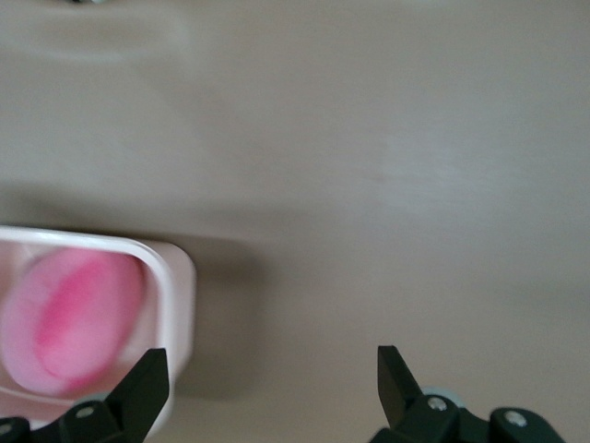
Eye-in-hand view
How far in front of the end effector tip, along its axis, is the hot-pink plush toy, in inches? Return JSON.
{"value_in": 9.1}

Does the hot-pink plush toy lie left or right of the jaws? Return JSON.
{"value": "left"}

